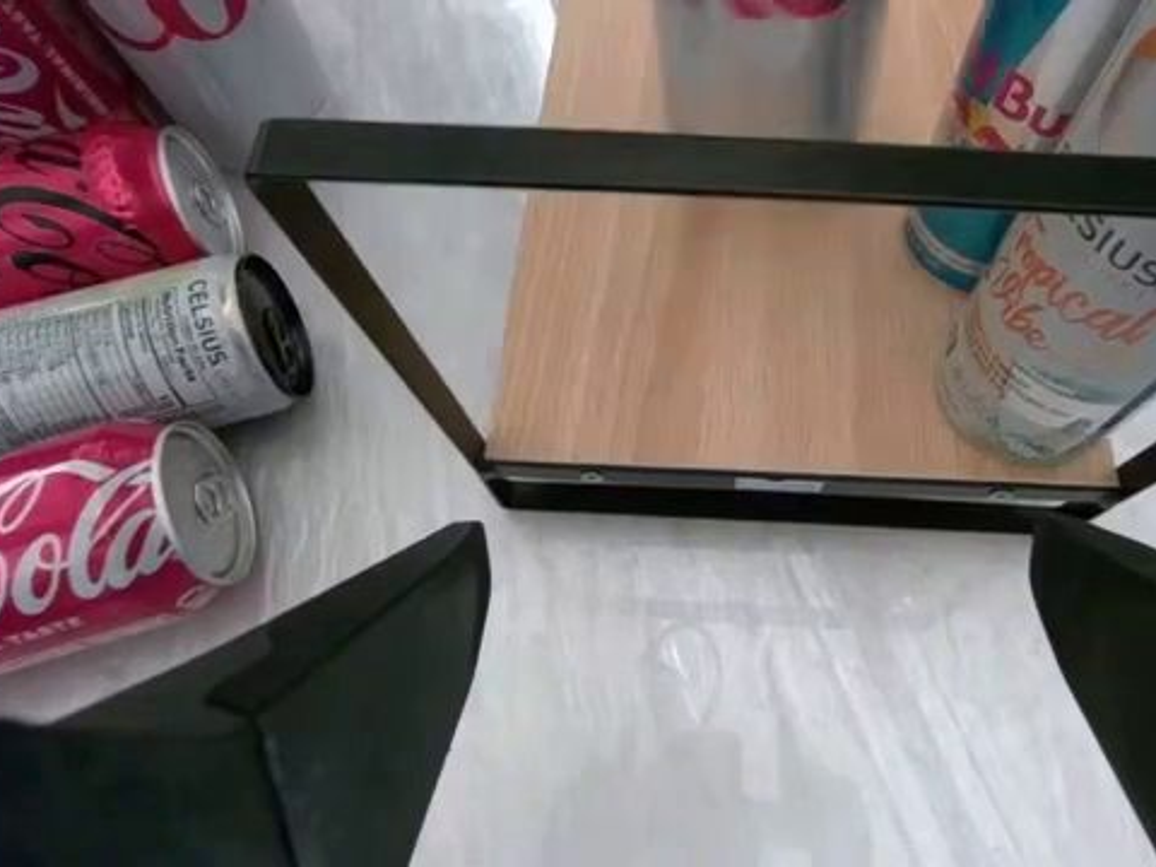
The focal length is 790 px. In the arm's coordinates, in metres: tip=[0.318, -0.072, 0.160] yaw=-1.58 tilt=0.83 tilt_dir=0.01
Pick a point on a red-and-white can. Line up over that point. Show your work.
Red-and-white can: pixel (87, 531)
Spot straight below the gripper: (734, 718)
Gap right in the picture ≈ -0.179 m
Gap up in the picture ≈ 0.038 m
Picture right, in the arm's axes = (cos(yaw), sin(yaw)) = (cos(-1.58), sin(-1.58)) = (-0.009, -1.000)
Picture up, in the arm's axes = (-sin(yaw), cos(yaw)) = (1.000, -0.009)
Move = gap right × picture right + gap up × picture up = -0.179 × (-0.009, -1.000) + 0.038 × (1.000, -0.009) = (0.040, 0.179) m
New position = tip + move = (0.318, -0.072) + (0.040, 0.179) = (0.358, 0.107) m
Length of the move = √(0.040² + 0.179²) = 0.183 m
Lined up before moving (within 0.02 m)? 0.183 ≥ 0.02, so no
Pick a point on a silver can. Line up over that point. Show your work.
Silver can: pixel (222, 56)
Spot straight below the gripper: (734, 718)
Gap right in the picture ≈ -0.187 m
Gap up in the picture ≈ 0.220 m
Picture right, in the arm's axes = (cos(yaw), sin(yaw)) = (cos(-1.58), sin(-1.58)) = (-0.009, -1.000)
Picture up, in the arm's axes = (-sin(yaw), cos(yaw)) = (1.000, -0.009)
Move = gap right × picture right + gap up × picture up = -0.187 × (-0.009, -1.000) + 0.220 × (1.000, -0.009) = (0.222, 0.185) m
New position = tip + move = (0.318, -0.072) + (0.222, 0.185) = (0.540, 0.113) m
Length of the move = √(0.222² + 0.185²) = 0.289 m
Lined up before moving (within 0.02 m)? 0.289 ≥ 0.02, so no
